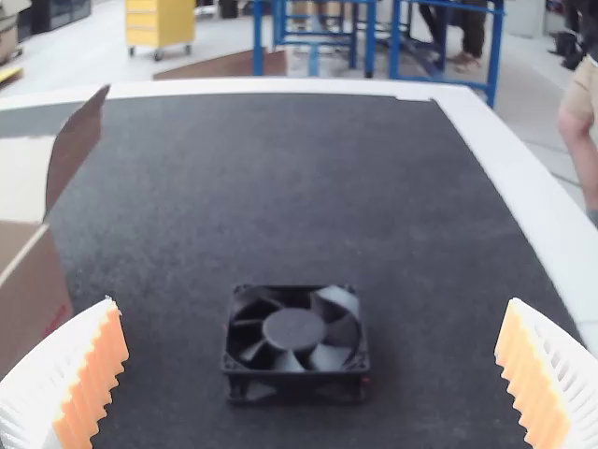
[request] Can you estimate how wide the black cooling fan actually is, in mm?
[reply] 92 mm
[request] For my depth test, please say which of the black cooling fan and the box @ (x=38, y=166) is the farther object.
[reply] the box
